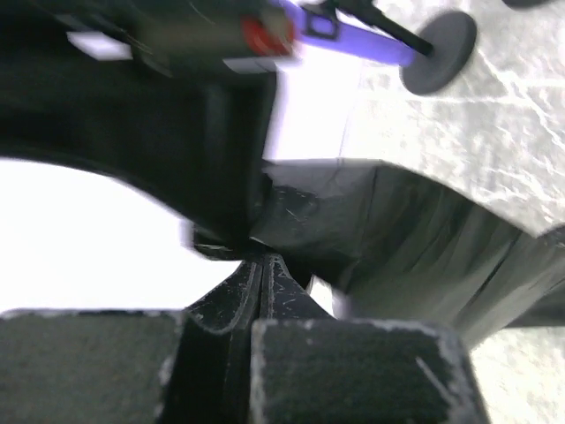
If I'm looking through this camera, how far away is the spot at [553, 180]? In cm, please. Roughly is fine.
The estimated depth of the spot at [553, 180] from the camera is 33 centimetres.

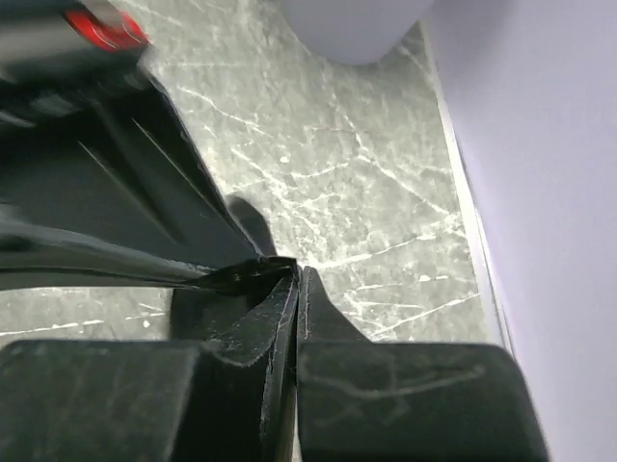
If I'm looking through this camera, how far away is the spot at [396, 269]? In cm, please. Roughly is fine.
The estimated depth of the spot at [396, 269] from the camera is 52 centimetres.

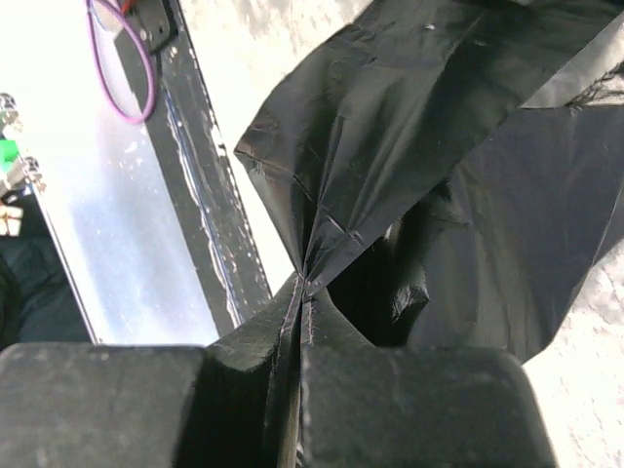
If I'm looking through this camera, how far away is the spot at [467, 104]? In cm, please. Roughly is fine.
The estimated depth of the spot at [467, 104] from the camera is 16 centimetres.

